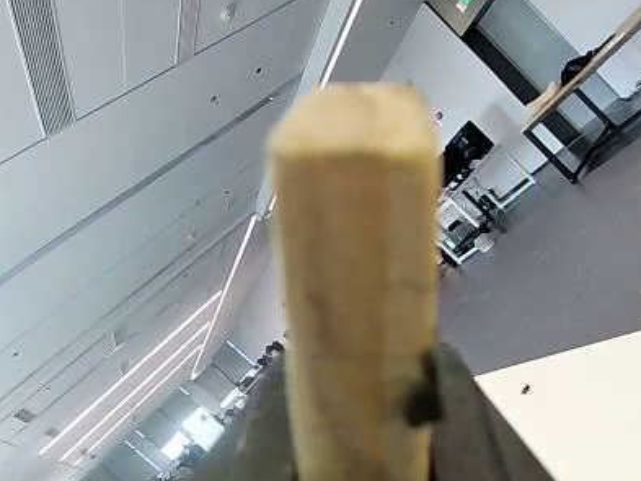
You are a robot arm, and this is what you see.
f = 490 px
How far would I have to move to get from the leg seen at x=356, y=284 to the point at x=632, y=348 in a straight line, in centimeters? Number only.
Answer: 55.6
Compute the depth of the point at x=625, y=442 in camera coordinates. Report lengths in centimeters. Number only.
Answer: 39.3
Which is the far one, the point at x=315, y=183 or the point at x=632, y=348?
Answer: point at x=632, y=348
Camera-to-leg seen at x=356, y=284 range, in centimeters? Number only.
Answer: 5.2
Would you say the point at x=371, y=341 lies more than 7 centimetres from where the camera is?
Answer: nope
How far is the point at x=310, y=167 from me, looking through this camera, in centimeters? Number only.
Answer: 5.0
